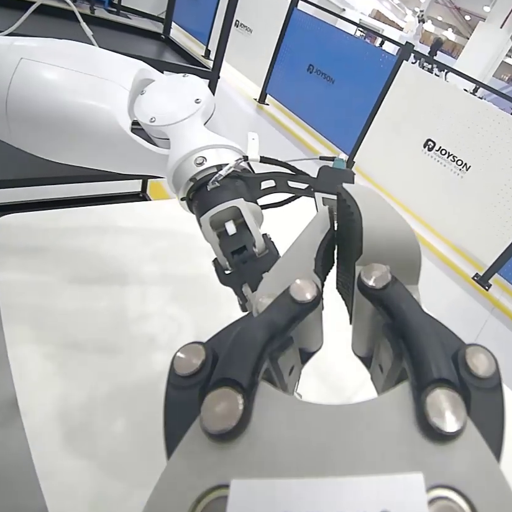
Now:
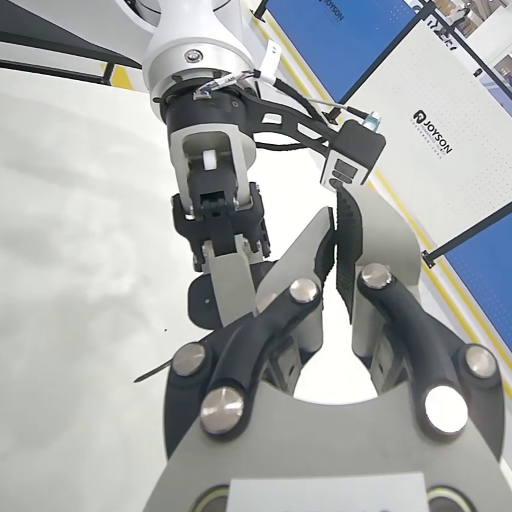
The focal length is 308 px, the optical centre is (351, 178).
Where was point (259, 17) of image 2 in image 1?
[263, 102]
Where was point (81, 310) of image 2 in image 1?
[151, 390]
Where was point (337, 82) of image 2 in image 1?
[345, 137]
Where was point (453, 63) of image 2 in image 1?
[446, 88]
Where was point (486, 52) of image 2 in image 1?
[479, 66]
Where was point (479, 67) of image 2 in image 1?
[472, 84]
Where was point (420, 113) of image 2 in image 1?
[429, 141]
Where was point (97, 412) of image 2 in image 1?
hidden
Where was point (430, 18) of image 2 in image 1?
[413, 57]
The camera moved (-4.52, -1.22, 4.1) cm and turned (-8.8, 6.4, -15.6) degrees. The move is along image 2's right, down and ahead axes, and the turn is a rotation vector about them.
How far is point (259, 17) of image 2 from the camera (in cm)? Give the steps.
Match in image 1: (263, 102)
Lens distortion: small
Corrected for the turn = (263, 102) rotated by (8.8, -6.4, 15.6) degrees = (252, 18)
Shift in x = 252 - 259 = -7 px, too small to triangulate
Depth: about 189.6 cm
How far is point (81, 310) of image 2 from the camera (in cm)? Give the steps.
Match in image 1: (151, 390)
Lens distortion: too large to triangulate
Depth: about 25.6 cm
